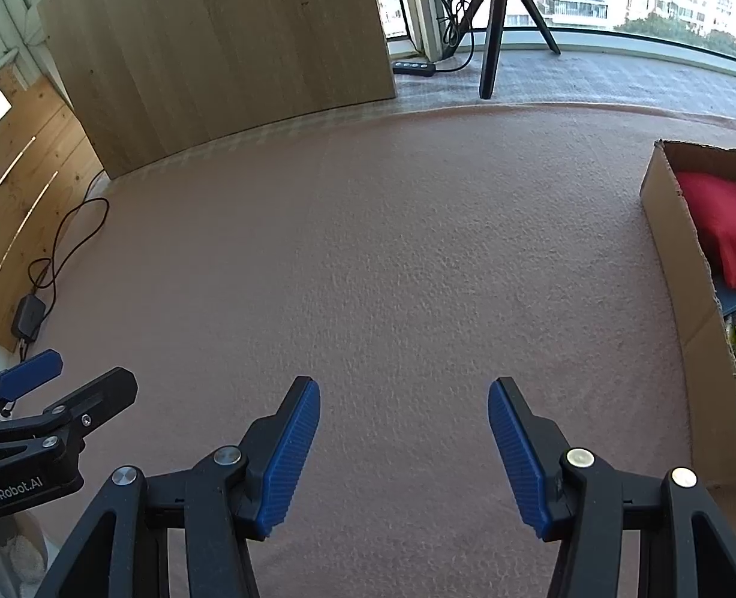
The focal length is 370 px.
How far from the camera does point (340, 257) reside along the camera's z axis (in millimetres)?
307

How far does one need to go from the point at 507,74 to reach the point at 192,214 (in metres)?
0.441

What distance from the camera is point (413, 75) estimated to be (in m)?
0.447

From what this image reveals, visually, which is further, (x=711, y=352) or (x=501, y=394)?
(x=711, y=352)

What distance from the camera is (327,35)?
1.194 feet

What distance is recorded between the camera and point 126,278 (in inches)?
15.07

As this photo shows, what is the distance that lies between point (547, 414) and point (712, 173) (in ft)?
0.851

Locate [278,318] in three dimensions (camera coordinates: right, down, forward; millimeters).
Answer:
(-72, 16, 292)

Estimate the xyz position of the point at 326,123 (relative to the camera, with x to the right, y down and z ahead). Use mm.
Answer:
(-56, -219, 426)

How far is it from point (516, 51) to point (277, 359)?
20.98 inches

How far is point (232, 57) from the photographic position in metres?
0.392

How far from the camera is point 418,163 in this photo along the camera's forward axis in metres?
0.342

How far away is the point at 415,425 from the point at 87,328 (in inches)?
16.06

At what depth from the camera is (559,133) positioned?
31.9 centimetres

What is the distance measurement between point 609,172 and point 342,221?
10.14 inches

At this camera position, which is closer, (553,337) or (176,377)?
(553,337)

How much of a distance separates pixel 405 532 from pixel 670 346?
0.217m

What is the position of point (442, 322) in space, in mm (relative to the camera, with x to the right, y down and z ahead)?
(51, 17, 253)

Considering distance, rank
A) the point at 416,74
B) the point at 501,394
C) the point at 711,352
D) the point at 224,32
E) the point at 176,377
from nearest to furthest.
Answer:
1. the point at 501,394
2. the point at 711,352
3. the point at 176,377
4. the point at 224,32
5. the point at 416,74

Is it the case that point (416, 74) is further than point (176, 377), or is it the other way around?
point (416, 74)

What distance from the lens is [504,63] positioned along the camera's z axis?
420 mm

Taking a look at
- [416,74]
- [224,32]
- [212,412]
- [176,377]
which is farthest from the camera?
[416,74]

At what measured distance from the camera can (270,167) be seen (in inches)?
15.94
